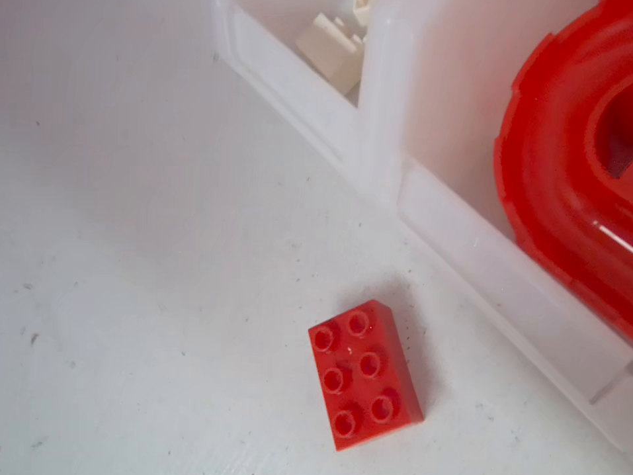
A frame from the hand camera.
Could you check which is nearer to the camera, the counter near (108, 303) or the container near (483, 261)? container
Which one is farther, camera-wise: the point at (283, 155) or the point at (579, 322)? point at (283, 155)
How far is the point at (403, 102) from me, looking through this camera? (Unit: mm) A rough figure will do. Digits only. 148
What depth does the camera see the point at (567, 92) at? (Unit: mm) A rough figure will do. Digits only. 139
